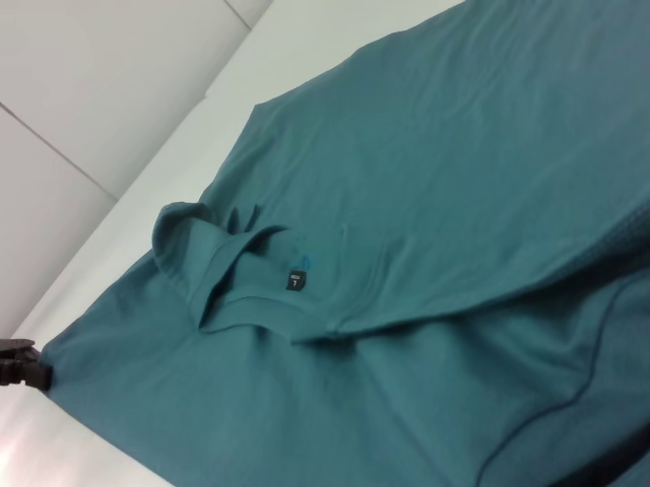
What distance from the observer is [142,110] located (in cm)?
101.2

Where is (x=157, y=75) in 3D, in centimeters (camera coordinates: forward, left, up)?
(102.9, 28.7, 28.5)

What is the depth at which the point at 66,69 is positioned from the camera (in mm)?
937

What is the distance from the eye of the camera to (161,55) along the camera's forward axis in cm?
103.4

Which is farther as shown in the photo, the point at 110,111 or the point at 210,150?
the point at 110,111

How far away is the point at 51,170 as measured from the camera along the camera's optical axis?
924mm

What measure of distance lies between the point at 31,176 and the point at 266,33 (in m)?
0.425

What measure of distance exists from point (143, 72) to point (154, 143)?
0.115 metres

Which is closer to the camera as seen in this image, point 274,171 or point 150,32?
point 274,171

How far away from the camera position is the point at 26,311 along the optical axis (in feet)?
2.936

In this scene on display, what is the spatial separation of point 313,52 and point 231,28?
0.421 metres

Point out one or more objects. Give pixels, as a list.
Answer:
- label (296, 278)

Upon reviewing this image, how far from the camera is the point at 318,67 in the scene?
0.705m

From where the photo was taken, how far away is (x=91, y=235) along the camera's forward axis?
0.923m

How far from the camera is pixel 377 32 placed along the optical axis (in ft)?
2.105

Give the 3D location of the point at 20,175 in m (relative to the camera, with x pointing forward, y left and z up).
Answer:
(0.896, 0.446, 0.104)

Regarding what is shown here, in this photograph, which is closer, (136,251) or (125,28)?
(136,251)

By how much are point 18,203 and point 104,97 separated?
0.690 feet
